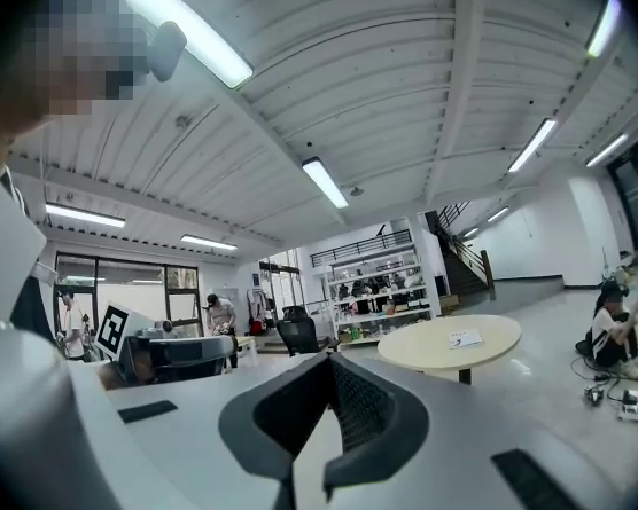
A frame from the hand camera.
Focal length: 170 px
Question: Who is nearer to the camera, the book at pixel (x=465, y=339) or pixel (x=398, y=155)? Reply in plain English.
Answer: Of the book at pixel (x=465, y=339) and pixel (x=398, y=155), the one in front from the camera's view is the book at pixel (x=465, y=339).

Question: Tell me how far into the scene pixel (x=452, y=311) sits, measured from the camera. [meters] Reply in plain English.
Answer: As far as I can tell, pixel (x=452, y=311) is 3.07 m from the camera.

Question: How far into the scene is pixel (x=272, y=154), counting from the camera? [meters] Reply in plain English.
Answer: Pixel (x=272, y=154) has a depth from the camera of 1.92 m.

Question: Length of the straight line joining the book at pixel (x=465, y=339) and pixel (x=368, y=165)? [meters] Reply in plain English.
Answer: A straight line from the book at pixel (x=465, y=339) to pixel (x=368, y=165) would be 2.43 m long.

Question: How far off is pixel (x=265, y=338) from whoever took this picture? [meters] Reply in plain English.
Answer: The range from the camera to pixel (x=265, y=338) is 4.54 m.

Question: Between pixel (x=204, y=353) and pixel (x=368, y=165), what's closest to the camera? Reply in plain English.
Answer: Between pixel (x=368, y=165) and pixel (x=204, y=353), the nearer to the camera turns out to be pixel (x=204, y=353).

Question: Taking depth into account, what's the distance between pixel (x=440, y=155) and pixel (x=204, y=353)? [meters] Reply in plain English.
Answer: The actual distance between pixel (x=440, y=155) and pixel (x=204, y=353) is close to 3.04 m.

Question: What's the depth to pixel (x=440, y=155)? [meters] Reply in plain English.
Answer: The depth of pixel (x=440, y=155) is 1.99 m.

